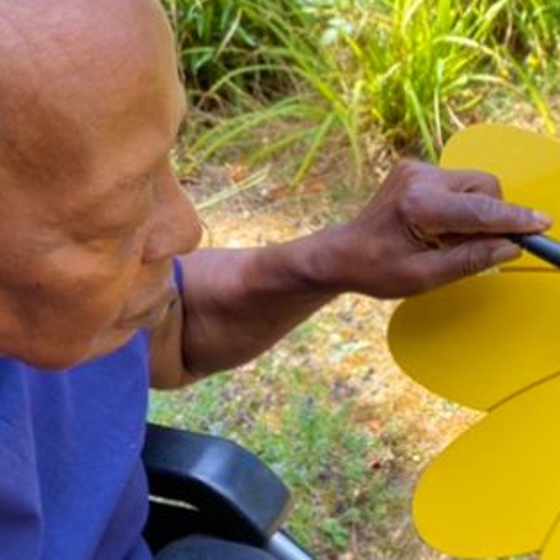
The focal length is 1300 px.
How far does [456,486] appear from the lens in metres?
1.04

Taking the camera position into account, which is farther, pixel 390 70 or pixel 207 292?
pixel 390 70

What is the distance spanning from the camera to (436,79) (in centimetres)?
248

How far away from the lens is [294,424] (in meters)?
2.18

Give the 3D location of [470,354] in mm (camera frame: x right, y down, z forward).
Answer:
(156, 61, 1052)

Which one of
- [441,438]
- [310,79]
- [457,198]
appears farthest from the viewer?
[310,79]

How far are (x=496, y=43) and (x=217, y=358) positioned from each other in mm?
1575

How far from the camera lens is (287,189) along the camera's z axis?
2666 mm

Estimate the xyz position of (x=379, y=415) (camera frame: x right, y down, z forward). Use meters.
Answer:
(0.17, 0.23, 2.18)

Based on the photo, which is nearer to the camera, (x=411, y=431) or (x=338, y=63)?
(x=411, y=431)

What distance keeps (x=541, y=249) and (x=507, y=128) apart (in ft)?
0.42

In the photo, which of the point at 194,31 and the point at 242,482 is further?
the point at 194,31

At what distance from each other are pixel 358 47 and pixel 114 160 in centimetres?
187

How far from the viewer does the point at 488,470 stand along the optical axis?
103 cm

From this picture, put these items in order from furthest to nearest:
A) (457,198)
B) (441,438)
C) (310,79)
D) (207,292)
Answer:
1. (310,79)
2. (441,438)
3. (207,292)
4. (457,198)

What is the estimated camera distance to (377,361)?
227cm

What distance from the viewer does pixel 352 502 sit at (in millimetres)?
2040

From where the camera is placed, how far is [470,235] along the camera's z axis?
1.02m

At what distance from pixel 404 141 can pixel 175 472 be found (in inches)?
60.8

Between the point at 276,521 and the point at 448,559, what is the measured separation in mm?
821

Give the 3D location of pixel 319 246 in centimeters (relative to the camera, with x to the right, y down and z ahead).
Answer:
(4, -3, 116)

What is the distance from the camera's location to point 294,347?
233 centimetres

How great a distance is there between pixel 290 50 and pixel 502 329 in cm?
172
